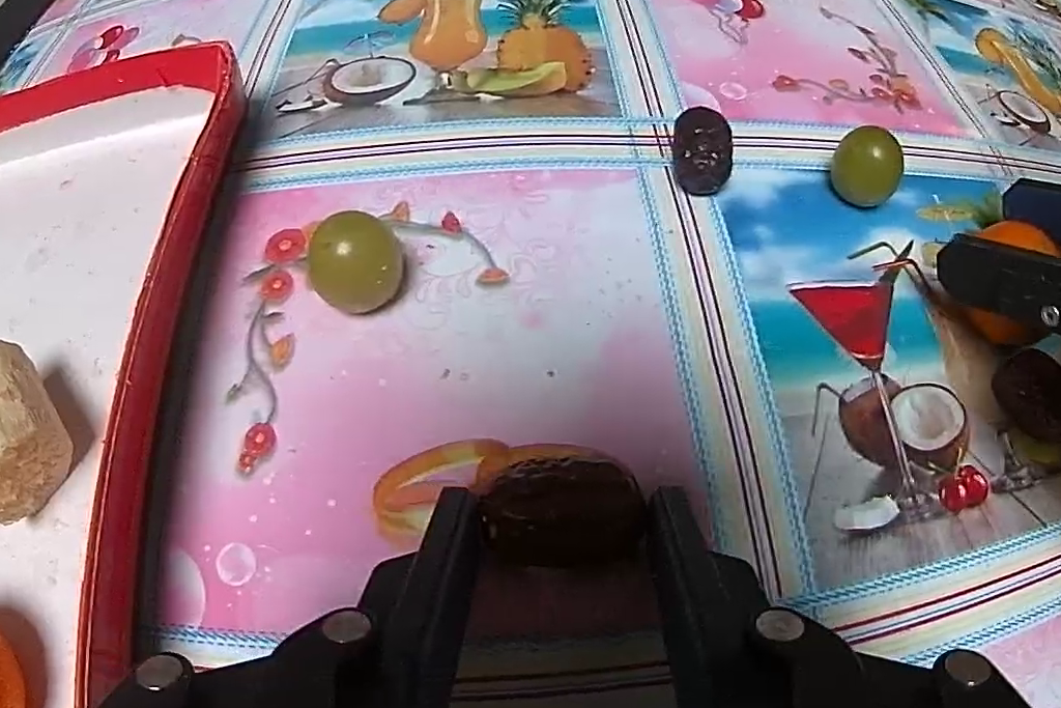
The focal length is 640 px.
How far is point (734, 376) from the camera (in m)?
0.152
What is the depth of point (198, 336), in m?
0.150
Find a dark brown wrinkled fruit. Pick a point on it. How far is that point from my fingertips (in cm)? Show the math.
Where the fingertips would meet: at (559, 507), depth ≈ 13.1 cm
Dark brown wrinkled fruit: at (549, 510), depth ≈ 11.6 cm
Ahead = object depth - fingertip depth = 11.6 - 13.1 = -1.5 cm
Right of the fingertips ≈ -0.2 cm
Down from the fingertips ≈ -0.3 cm
Distance = √(ahead² + right² + down²) = √((-1.5)² + (-0.2)² + (-0.3)²) = 1.5 cm
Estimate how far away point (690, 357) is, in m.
0.154
